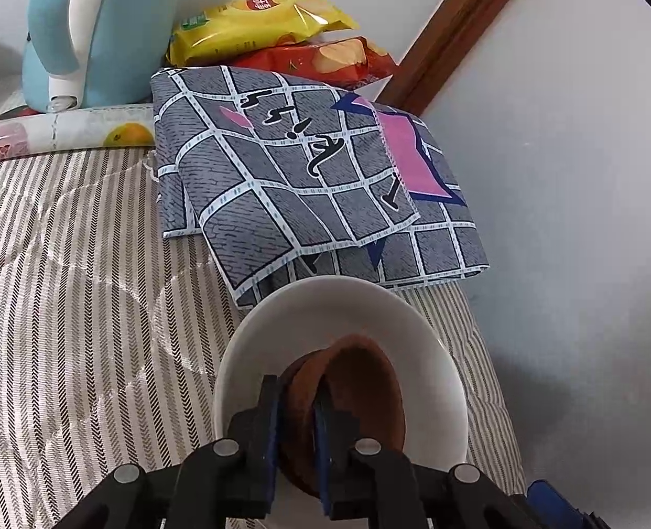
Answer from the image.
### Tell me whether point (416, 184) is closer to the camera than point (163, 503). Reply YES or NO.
NO

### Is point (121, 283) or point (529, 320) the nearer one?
point (121, 283)

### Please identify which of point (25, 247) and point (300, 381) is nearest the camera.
point (300, 381)

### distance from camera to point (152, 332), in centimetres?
approximately 14.9 cm

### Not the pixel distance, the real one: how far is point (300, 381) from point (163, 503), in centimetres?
approximately 6.3 cm

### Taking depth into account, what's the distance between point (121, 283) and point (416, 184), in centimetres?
approximately 24.1 cm

